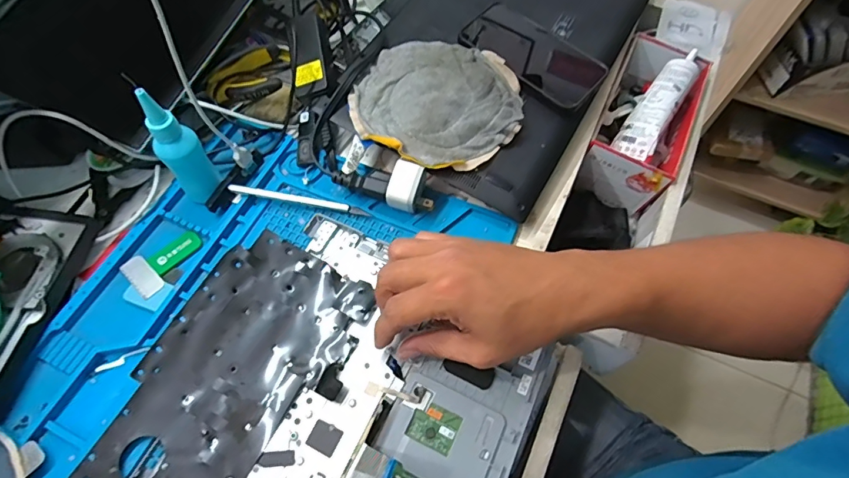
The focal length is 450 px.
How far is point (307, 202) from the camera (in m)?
0.422
